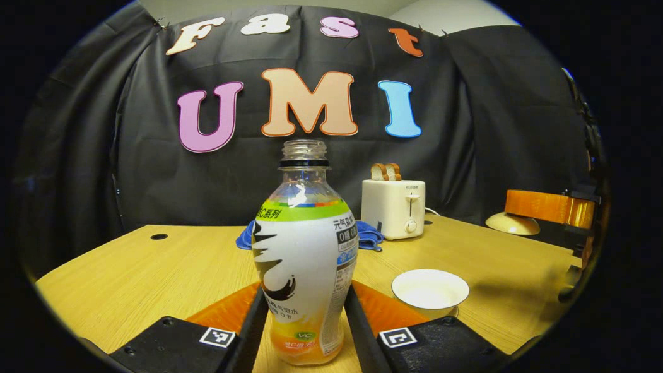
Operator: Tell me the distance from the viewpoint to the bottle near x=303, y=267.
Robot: 8.5 cm
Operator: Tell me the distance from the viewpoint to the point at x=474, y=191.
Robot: 74.1 cm
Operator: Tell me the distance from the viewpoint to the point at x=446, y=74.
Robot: 78.5 cm
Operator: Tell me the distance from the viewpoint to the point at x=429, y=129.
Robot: 75.4 cm
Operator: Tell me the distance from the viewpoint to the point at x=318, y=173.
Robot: 10.6 cm
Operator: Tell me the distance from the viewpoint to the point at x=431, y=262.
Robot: 31.1 cm
